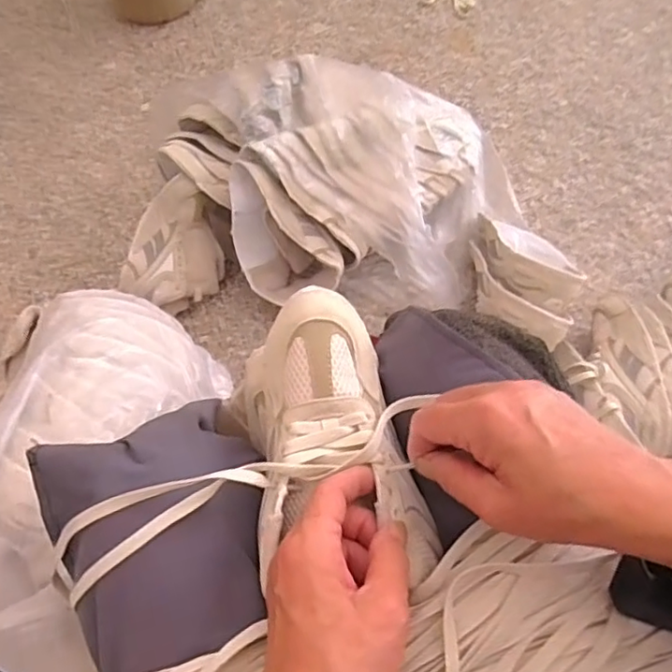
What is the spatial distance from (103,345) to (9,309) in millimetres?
465

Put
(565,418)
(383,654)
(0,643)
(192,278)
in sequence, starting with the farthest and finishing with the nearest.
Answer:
1. (192,278)
2. (0,643)
3. (565,418)
4. (383,654)

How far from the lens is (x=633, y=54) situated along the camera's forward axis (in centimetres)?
108.7

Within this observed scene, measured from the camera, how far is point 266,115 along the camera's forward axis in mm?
785

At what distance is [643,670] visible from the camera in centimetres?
29.3

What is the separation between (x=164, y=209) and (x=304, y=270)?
221mm

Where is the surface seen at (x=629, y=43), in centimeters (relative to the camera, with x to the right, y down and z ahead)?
(53.8, -53.6, 109.6)

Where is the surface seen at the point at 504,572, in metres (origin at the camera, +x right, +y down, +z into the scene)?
(0.089, 0.126, 0.318)

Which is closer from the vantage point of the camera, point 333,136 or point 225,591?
point 225,591

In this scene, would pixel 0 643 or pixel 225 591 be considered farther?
pixel 0 643

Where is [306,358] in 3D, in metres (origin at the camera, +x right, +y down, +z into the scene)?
(-0.018, 0.014, 0.368)

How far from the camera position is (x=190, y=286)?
34.56 inches

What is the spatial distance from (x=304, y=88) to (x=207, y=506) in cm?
65.4

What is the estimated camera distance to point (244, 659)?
31.3 cm

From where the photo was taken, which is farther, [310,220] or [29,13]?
[29,13]

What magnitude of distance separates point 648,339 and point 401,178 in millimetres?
369

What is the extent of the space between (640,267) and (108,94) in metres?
0.962

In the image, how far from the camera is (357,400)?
0.368 metres

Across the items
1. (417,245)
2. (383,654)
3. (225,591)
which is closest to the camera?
(383,654)

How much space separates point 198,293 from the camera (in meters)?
0.889

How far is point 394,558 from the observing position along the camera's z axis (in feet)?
0.999

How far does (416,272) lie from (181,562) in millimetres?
534

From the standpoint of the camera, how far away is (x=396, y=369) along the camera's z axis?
1.312 feet
